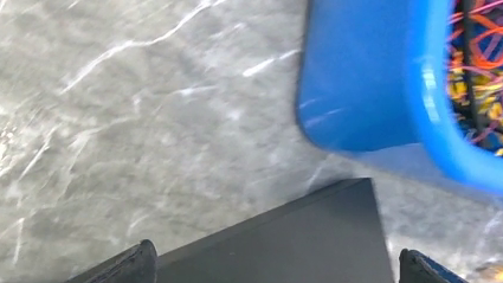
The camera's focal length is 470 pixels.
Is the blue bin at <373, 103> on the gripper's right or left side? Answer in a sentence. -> Aligning the TCP with the blue bin at <373, 103> requires a shift to the right.
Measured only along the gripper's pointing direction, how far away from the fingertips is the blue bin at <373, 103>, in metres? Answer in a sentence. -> For the fingertips to be even with the blue bin at <373, 103>, the arm must advance 0.100 meters.
